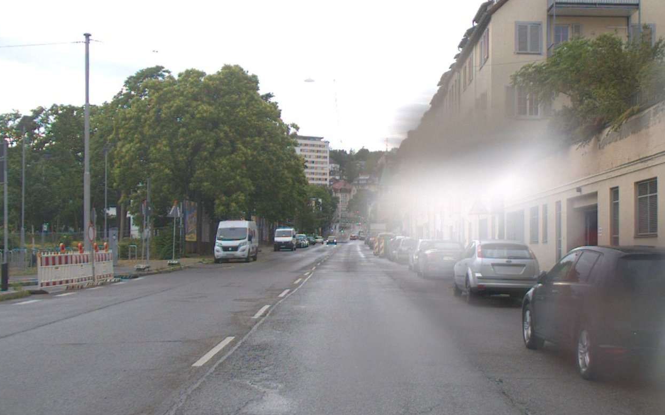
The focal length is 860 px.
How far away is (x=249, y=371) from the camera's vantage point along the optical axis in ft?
32.1

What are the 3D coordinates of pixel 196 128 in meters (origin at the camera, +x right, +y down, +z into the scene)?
(-8.64, -4.79, 55.23)

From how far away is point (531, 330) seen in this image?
40.0ft

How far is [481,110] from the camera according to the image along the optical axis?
4792 centimetres

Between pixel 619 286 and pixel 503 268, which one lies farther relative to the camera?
pixel 503 268

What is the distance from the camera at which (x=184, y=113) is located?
5733 centimetres

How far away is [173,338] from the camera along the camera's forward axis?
1284 cm

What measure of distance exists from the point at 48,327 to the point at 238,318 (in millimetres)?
3186

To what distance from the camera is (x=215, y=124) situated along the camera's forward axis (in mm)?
63902

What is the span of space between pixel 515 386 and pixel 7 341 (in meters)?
7.60

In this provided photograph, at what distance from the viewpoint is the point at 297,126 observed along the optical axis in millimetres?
59503

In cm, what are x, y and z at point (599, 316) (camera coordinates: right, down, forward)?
(290, 112, 916)

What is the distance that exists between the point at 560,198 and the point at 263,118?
103 ft

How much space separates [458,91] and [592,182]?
33.1 m

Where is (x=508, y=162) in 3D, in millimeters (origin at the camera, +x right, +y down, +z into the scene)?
(8473, -2046, 41115)

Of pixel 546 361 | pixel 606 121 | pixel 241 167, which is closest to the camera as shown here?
pixel 546 361

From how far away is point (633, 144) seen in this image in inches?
881

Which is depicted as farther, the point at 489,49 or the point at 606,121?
the point at 489,49

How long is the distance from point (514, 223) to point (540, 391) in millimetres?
33269

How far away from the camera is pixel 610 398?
26.6 feet

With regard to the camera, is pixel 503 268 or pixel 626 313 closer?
pixel 626 313

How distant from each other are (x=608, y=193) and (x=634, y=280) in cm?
1652

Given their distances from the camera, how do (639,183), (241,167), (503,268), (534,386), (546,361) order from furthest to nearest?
(241,167) → (639,183) → (503,268) → (546,361) → (534,386)
